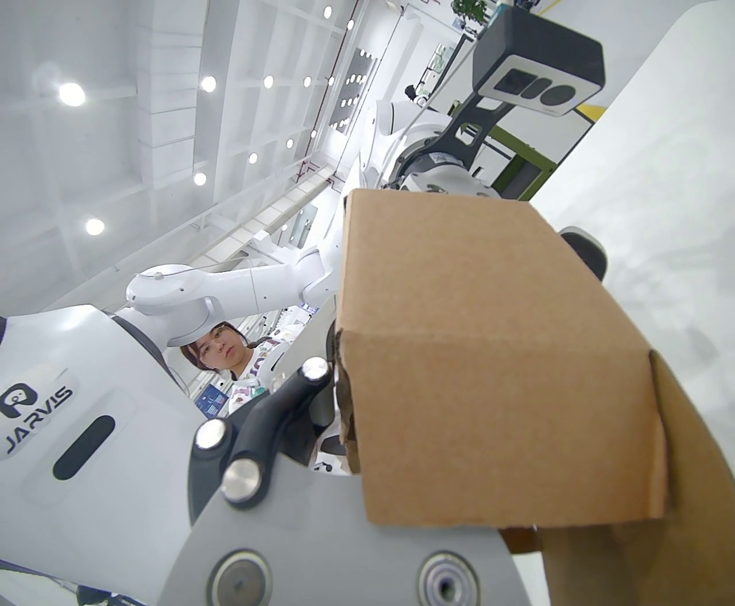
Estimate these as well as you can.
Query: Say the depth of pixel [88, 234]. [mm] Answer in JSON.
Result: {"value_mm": 3256}
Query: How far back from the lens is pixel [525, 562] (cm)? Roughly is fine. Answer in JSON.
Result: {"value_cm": 20}
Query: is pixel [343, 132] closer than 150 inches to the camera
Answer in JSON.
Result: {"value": false}
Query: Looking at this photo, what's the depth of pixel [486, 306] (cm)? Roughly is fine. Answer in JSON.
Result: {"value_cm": 7}
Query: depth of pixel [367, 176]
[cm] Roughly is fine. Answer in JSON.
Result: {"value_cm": 30}
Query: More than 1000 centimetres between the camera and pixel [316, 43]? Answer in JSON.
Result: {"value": false}
